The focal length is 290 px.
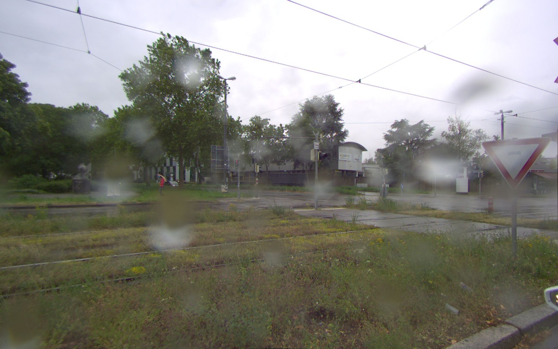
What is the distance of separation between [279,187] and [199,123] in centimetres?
1660

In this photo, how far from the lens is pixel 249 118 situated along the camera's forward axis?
2247 inches

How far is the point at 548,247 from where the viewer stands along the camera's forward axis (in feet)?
17.6

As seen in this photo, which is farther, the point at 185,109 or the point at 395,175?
the point at 395,175

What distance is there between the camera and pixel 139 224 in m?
8.94

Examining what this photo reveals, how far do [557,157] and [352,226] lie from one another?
214ft

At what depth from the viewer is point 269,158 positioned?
62245mm

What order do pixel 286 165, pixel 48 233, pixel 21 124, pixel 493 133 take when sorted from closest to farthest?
pixel 48 233 → pixel 21 124 → pixel 493 133 → pixel 286 165

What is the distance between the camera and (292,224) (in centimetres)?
864

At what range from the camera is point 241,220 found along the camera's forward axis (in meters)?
9.69

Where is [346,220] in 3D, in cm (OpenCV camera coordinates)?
(211, 137, 924)

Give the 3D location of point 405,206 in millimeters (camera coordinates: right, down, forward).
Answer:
(6559, 1522, 15053)

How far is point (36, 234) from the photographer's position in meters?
6.94

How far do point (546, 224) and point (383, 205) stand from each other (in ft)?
20.3

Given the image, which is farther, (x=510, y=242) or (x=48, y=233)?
(x=48, y=233)

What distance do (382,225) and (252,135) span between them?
50.1 meters

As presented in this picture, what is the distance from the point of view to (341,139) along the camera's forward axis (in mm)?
56876

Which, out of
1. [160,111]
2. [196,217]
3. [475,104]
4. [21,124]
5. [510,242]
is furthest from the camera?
[160,111]

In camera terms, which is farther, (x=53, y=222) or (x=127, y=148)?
(x=127, y=148)

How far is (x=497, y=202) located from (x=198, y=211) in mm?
13148

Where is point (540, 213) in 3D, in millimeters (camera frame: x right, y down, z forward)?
(8373, 1148, 9226)

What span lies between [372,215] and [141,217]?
8337 mm

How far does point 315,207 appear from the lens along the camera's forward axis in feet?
47.0
